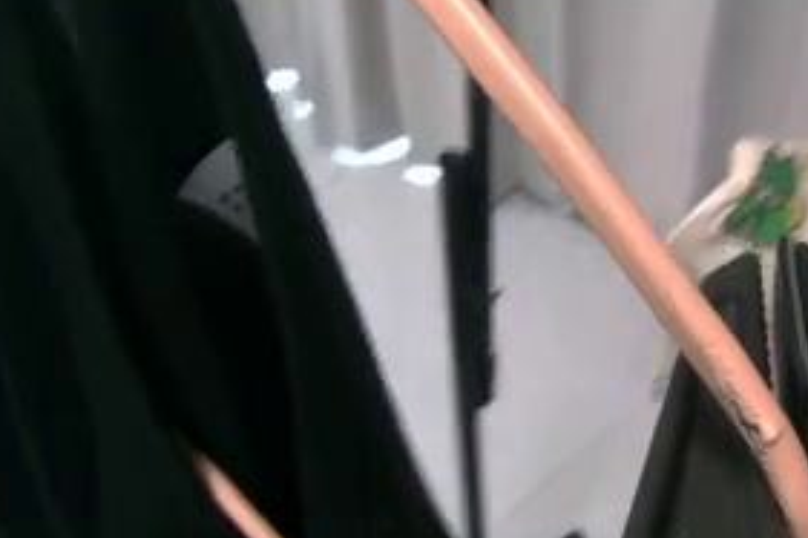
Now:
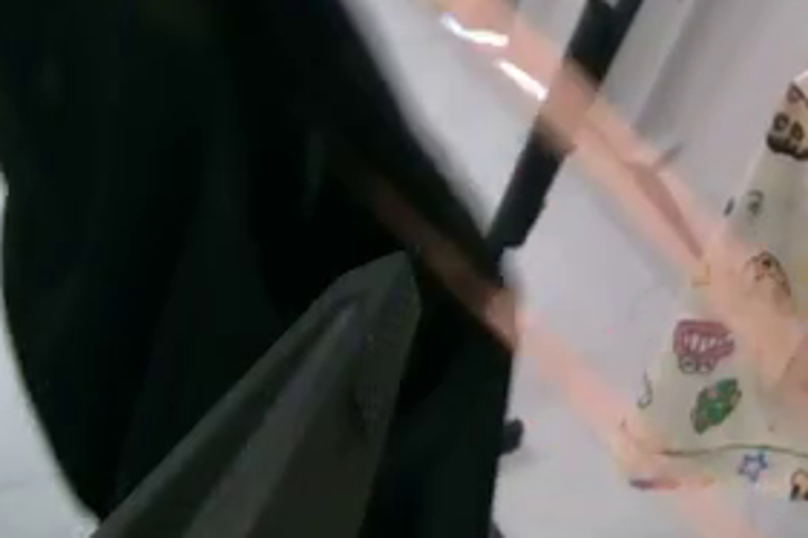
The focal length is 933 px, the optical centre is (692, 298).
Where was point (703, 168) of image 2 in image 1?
[646, 188]
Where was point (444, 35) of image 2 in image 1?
[343, 169]
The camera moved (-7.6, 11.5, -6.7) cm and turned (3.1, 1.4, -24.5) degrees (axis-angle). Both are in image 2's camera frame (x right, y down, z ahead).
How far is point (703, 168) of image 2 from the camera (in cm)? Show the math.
Same point in image 1: (646, 188)
Lens distortion: small
Corrected for the turn = (646, 188) rotated by (-3.1, -1.4, 24.5) degrees = (663, 223)
Shift in y = 223 - 168 = 55 px
Pixels from centre = 223 - 298 = -75 px
Depth = (focal length × move down - pixels from centre × move ahead) / shift = (933 × 11.5 - (-75) × (-6.7)) / 55 = (10729.5 - 502.5) / 55 = 10227 / 55 = 185.9 cm
